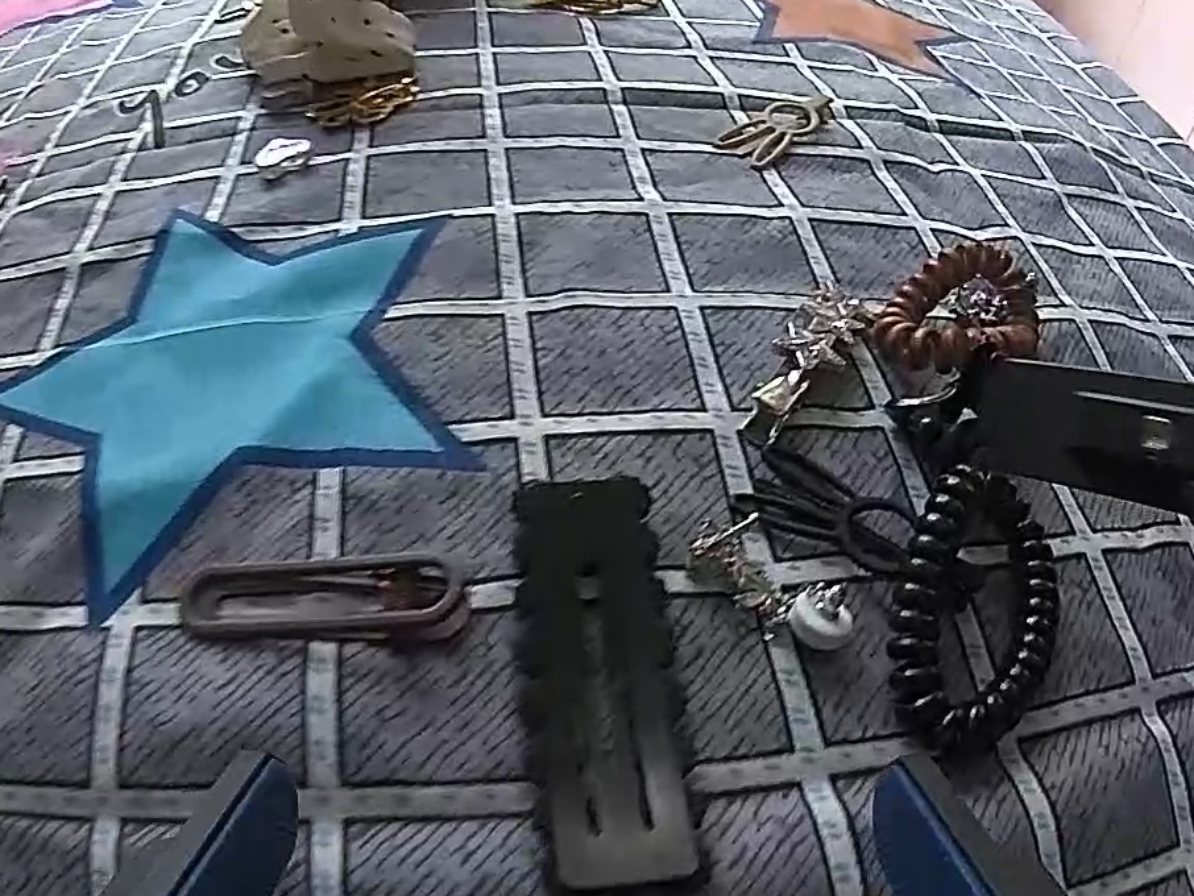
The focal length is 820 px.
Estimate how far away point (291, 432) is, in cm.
17.0
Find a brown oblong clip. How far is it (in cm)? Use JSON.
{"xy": [326, 598], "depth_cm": 15.0}
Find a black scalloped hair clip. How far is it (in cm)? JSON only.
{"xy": [600, 667], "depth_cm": 14.6}
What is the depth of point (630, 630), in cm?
14.9
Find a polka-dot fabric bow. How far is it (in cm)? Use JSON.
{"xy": [328, 7], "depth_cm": 23.3}
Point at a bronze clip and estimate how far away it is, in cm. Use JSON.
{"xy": [771, 124], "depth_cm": 25.2}
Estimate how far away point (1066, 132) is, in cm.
28.6
